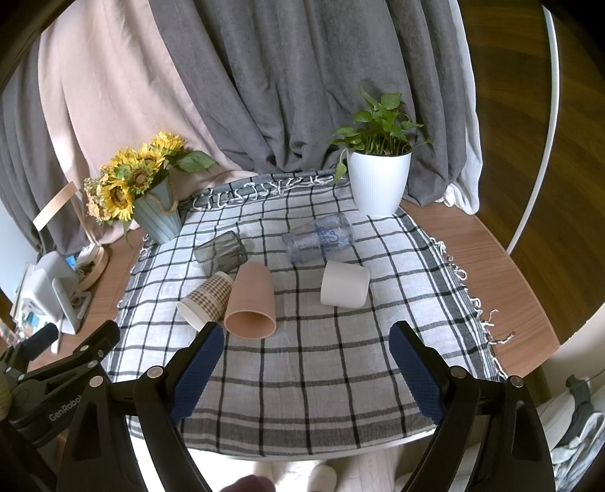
**Question:** Which object, the spot at pixel (x=208, y=82) or the pink cup at pixel (x=252, y=301), has more distance to the camera? Reply in plain English.
**Answer:** I'd go with the spot at pixel (x=208, y=82).

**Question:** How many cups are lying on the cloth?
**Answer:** There are five cups lying on the cloth.

**Question:** If you measured from the camera, how much farther would the spot at pixel (x=147, y=98) be than the spot at pixel (x=485, y=324), in mm? Reply in plain English.
**Answer:** Roughly 104 millimeters.

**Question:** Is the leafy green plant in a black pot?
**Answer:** No, the leafy green plant is in a white pot.

**Question:** The spot at pixel (x=126, y=147) farther than the short white cup at pixel (x=345, y=284) by, in mm? Reply in plain English.
**Answer:** 122 millimeters farther.

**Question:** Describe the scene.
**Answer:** A wooden table is covered with a fringed black-and-white checked cloth, with assorted cups lying on their sides. A vase of sunflowers and a potted green plant stand toward the back, in front of grey and pale pink curtains. Dark robot grippers reach in from the bottom of the view.

